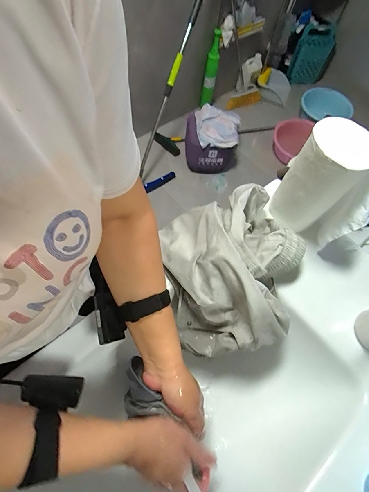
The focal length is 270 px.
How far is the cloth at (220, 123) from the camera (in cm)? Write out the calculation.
Opposite edges: (195, 123), (240, 123)
True size ≈ 25.7 cm
Size in pixels = 240 - 195 = 45 px
Depth = focal length × true size / size in pixels = 270 × 25.7 / 45 = 154.2 cm
